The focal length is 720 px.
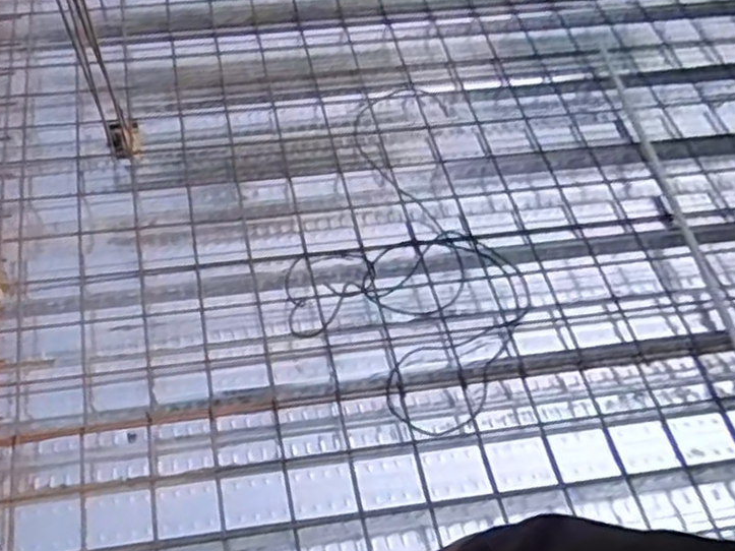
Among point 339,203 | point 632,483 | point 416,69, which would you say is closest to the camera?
point 632,483

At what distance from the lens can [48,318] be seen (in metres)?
1.756

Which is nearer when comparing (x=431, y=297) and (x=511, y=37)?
(x=431, y=297)

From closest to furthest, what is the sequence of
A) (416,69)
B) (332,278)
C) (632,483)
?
(632,483) → (332,278) → (416,69)

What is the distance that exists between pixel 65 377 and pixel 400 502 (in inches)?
33.45

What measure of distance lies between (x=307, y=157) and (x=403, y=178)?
29.4cm

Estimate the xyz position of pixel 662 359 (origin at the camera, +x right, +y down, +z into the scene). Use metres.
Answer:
(0.745, 0.226, 1.940)

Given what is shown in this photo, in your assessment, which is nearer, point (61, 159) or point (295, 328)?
point (295, 328)

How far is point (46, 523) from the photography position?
4.654 ft

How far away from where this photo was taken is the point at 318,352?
1768 millimetres

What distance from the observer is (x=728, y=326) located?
2.024 metres

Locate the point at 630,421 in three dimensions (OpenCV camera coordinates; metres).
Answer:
(0.637, 0.367, 1.829)

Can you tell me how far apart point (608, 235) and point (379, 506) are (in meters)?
1.109

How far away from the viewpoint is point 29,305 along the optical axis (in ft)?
5.776

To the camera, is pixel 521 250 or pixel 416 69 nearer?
pixel 521 250

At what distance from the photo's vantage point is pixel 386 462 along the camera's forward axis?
5.318ft

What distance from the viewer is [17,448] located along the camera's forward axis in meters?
1.531

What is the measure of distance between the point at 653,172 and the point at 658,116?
1.002ft

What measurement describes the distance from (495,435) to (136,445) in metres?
0.856

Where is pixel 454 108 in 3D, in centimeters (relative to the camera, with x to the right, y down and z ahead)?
(27.2, -53.8, 251.3)

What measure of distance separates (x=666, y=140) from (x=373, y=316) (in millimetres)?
1200

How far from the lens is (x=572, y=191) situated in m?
2.313

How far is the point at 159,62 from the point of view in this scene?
8.100 ft
